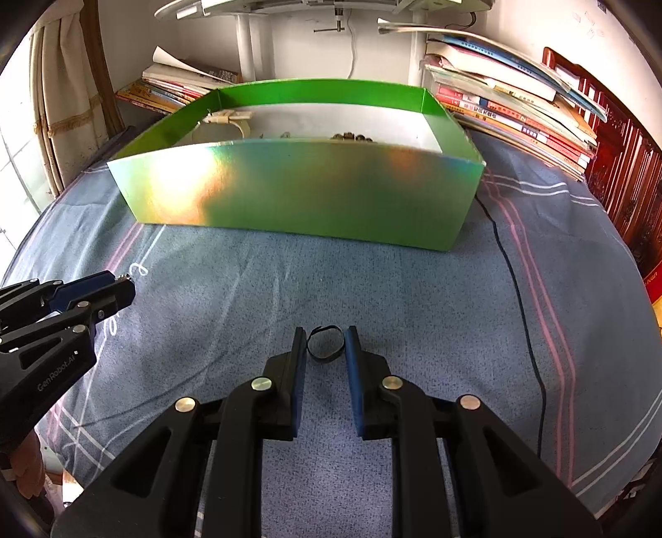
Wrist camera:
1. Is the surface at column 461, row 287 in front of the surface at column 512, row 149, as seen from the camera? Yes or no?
Yes
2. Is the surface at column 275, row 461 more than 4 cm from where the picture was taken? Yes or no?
Yes
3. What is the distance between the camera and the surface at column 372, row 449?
9.5 cm
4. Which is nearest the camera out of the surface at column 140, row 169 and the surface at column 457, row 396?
The surface at column 457, row 396
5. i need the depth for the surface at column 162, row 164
13.6 cm
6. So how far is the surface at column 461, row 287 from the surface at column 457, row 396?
7.0 cm
